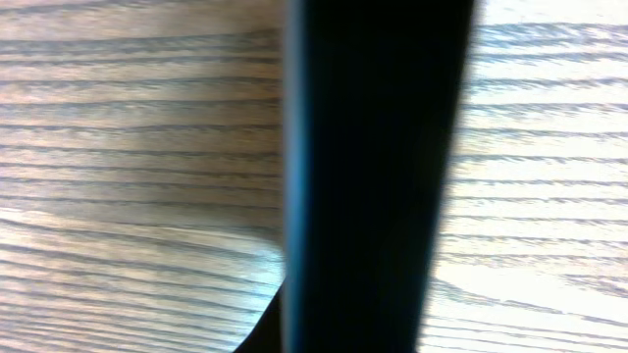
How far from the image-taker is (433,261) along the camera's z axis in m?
0.109

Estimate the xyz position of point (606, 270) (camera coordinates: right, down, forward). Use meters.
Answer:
(0.102, 0.032, 0.110)

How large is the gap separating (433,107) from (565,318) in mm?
97

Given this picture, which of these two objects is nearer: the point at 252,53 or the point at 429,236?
the point at 252,53

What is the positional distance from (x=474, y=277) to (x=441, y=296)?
1.3 centimetres

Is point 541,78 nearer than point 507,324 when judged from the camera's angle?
Yes

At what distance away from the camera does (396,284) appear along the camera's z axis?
4.39 inches

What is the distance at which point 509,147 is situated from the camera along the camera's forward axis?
0.310ft

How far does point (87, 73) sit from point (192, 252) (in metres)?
0.060

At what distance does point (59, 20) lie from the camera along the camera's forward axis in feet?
0.266

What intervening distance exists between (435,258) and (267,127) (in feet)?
0.231

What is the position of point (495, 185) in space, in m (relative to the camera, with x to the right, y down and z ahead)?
(0.056, 0.003, 0.099)

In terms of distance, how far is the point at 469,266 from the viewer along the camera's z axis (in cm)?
10.9

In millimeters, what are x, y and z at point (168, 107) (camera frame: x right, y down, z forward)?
(-41, -20, 89)

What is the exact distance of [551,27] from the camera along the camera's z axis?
84 mm

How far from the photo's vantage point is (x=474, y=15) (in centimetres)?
8.3

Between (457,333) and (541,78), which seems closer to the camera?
(541,78)

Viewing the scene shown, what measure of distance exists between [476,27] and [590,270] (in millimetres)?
93

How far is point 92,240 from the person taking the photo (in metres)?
0.103

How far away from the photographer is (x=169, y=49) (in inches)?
3.30

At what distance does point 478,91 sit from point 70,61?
0.112 m
